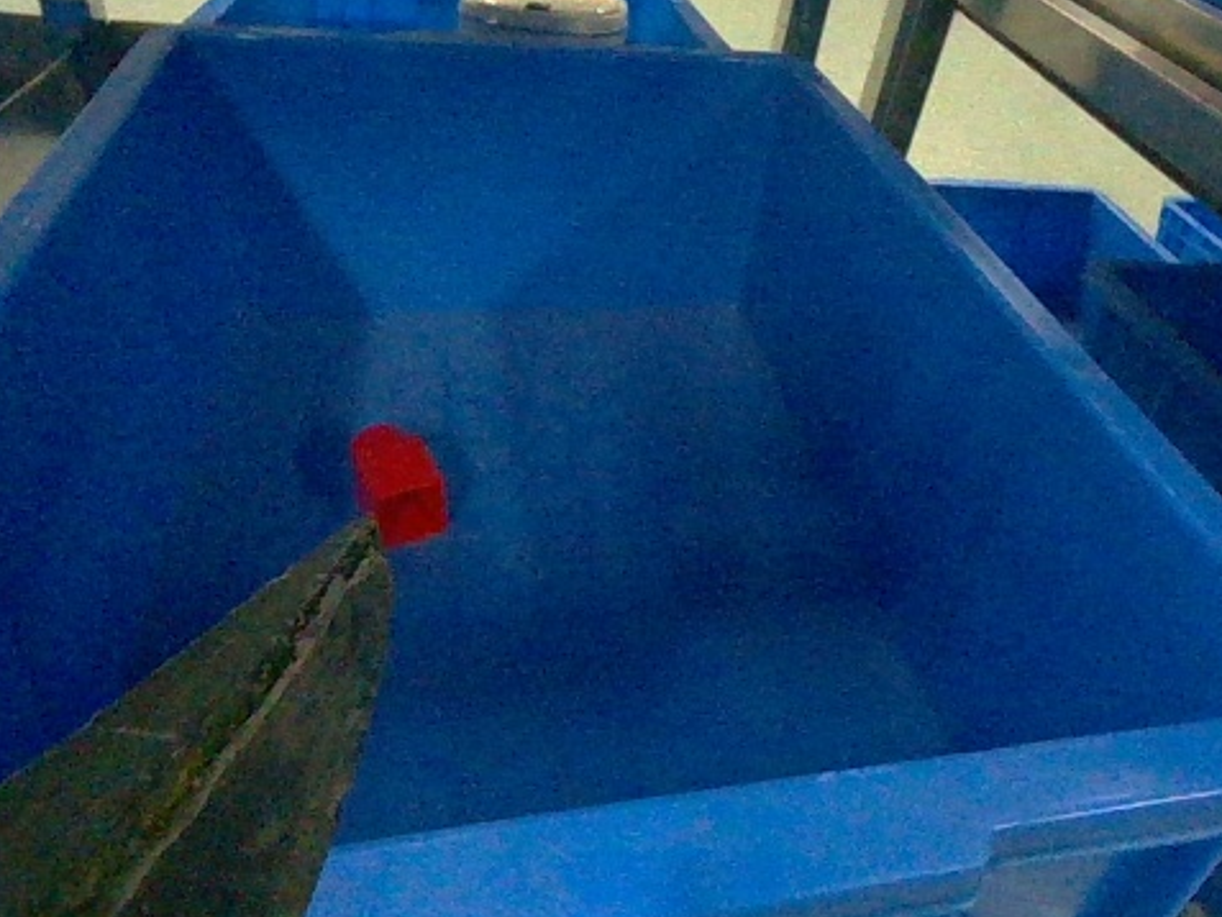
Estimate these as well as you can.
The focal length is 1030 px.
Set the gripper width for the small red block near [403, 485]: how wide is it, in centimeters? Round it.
4 cm
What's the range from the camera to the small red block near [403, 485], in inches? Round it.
18 in
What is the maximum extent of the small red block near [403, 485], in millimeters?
56 mm
